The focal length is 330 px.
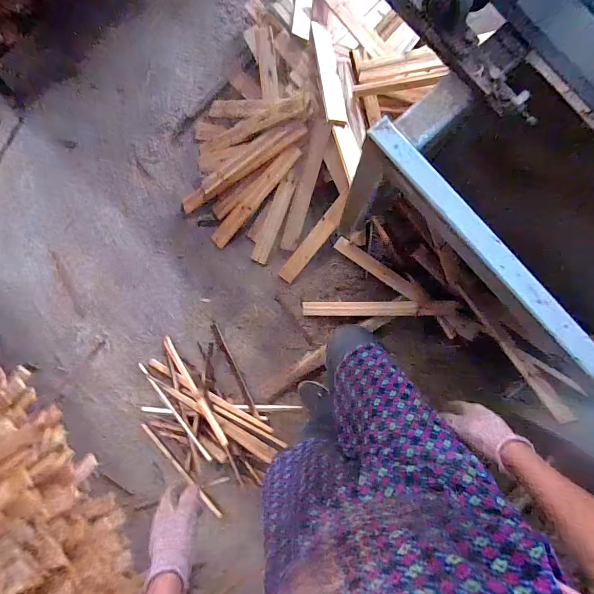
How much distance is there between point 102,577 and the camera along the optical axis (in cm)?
100.1

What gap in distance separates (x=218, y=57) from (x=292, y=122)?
52.0cm

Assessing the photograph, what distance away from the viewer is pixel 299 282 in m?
1.315

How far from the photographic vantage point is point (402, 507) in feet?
1.145

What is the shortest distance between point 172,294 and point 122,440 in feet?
2.128

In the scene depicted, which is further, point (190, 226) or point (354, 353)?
point (190, 226)

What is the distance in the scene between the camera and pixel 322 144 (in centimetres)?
114.6

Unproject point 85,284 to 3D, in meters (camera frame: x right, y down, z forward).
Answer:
(-0.880, -0.052, 1.366)

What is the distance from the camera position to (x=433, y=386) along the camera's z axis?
126.0 centimetres

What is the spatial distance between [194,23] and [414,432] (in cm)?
167.6

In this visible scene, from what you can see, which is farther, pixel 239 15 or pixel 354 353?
pixel 239 15

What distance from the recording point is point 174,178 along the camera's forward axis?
4.398 feet

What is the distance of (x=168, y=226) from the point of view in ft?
4.418

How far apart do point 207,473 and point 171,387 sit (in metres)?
0.356

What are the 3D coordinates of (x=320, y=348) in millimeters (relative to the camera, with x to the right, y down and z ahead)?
(93, 208, 1315)

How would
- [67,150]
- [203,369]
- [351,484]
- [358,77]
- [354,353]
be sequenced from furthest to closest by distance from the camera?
1. [67,150]
2. [203,369]
3. [358,77]
4. [354,353]
5. [351,484]

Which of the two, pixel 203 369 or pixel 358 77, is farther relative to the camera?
pixel 203 369

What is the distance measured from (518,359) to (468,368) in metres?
0.256

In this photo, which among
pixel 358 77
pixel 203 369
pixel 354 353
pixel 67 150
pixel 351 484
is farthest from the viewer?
pixel 67 150

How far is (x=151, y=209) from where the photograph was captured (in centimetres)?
135.0

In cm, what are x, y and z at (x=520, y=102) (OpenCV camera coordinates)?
(33.5, -29.2, 49.3)

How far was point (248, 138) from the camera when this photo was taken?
121.1cm

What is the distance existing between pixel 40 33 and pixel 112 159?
486 millimetres
